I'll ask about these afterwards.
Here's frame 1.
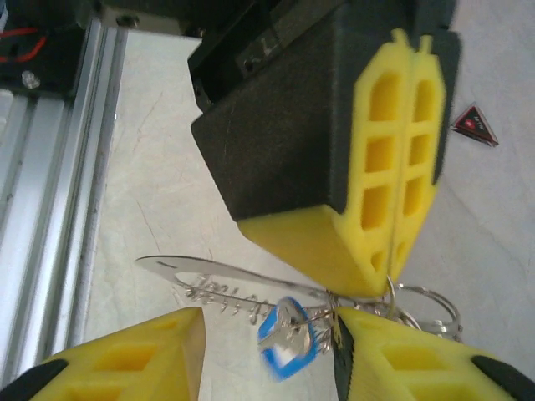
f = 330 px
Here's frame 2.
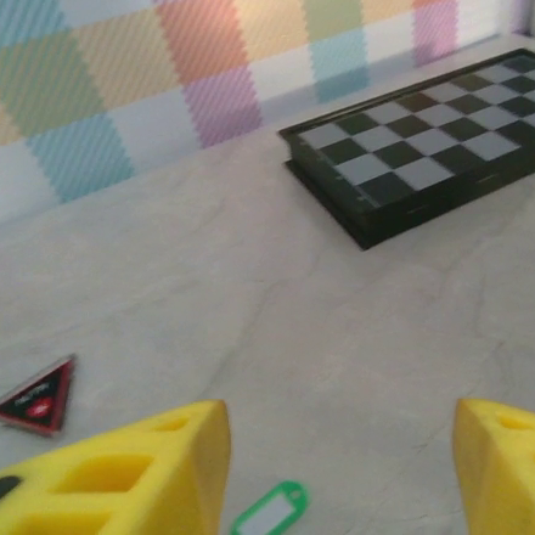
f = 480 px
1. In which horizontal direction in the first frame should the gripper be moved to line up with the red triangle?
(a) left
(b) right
(b)
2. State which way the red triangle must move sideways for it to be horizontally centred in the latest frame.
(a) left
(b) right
(b)
